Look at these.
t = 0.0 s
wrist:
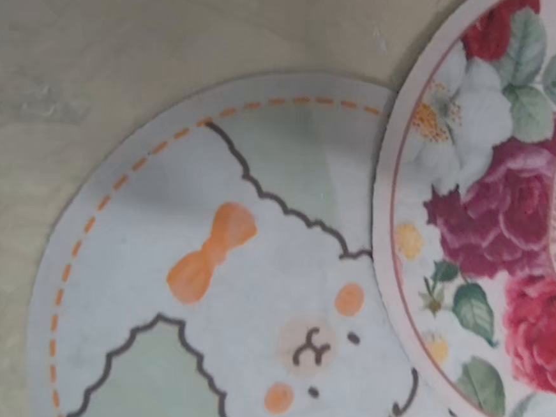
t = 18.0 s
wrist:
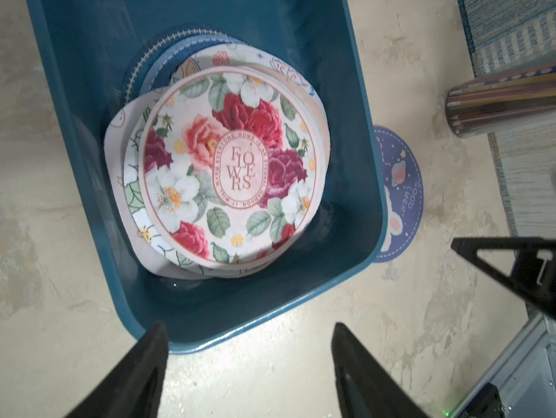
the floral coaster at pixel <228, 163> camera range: 8.4 inches
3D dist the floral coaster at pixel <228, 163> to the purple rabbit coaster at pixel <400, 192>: 10.0 inches
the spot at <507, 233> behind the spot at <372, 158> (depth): 8.9 inches
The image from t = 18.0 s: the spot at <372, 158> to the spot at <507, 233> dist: 16.1 inches
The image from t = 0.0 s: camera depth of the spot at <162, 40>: 5.8 inches
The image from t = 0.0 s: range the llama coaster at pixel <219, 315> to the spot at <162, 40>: 3.3 inches
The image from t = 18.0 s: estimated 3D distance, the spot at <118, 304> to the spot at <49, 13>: 6.9 inches
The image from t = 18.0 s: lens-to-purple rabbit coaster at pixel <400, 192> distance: 13.5 inches
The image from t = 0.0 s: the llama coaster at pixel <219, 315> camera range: 6.1 inches
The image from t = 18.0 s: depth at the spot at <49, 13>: 5.2 inches
